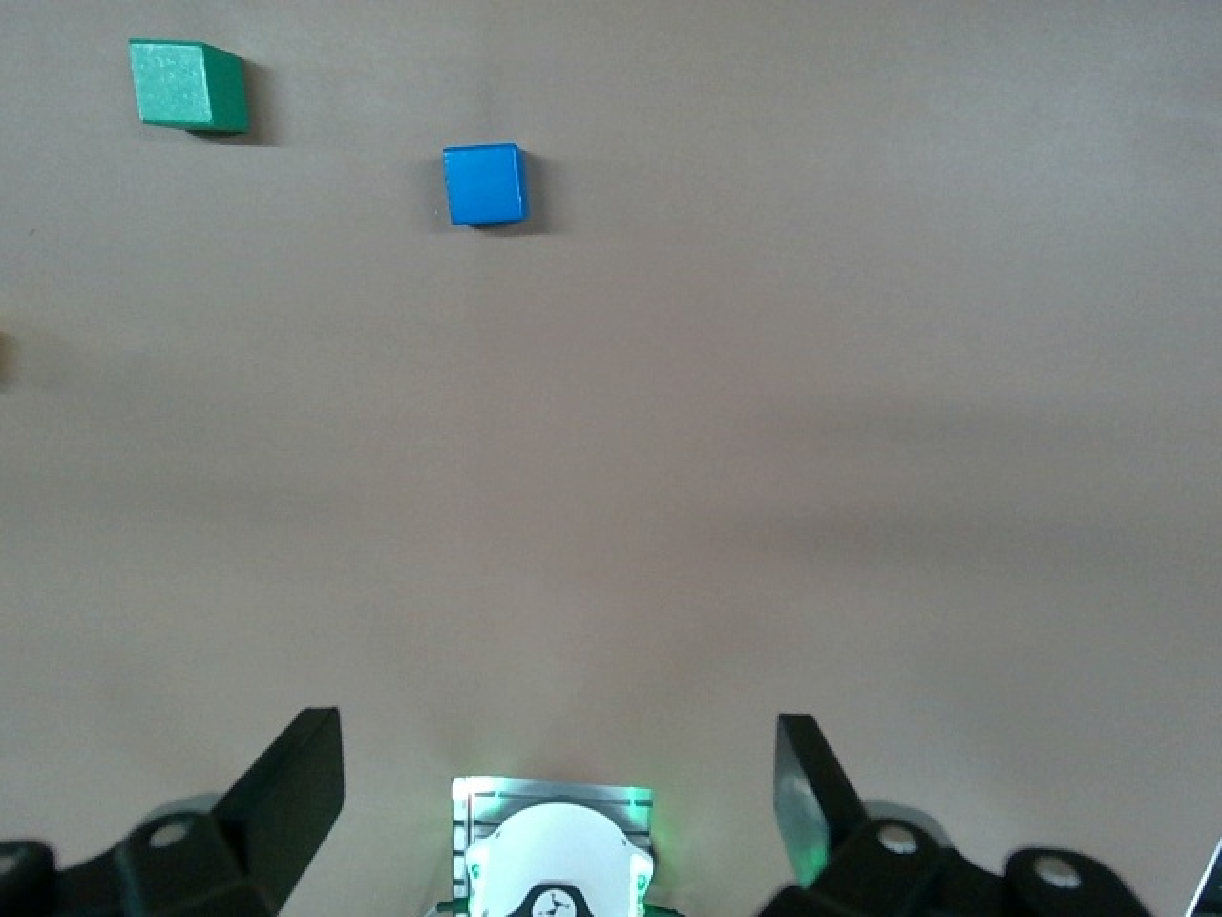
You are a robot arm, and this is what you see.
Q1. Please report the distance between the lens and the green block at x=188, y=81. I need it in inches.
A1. approx. 19 inches

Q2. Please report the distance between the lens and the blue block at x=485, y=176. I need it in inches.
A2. approx. 20 inches

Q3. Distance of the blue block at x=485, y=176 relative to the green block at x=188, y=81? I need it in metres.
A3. approx. 0.20 metres

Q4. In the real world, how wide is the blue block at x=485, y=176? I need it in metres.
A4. approx. 0.05 metres

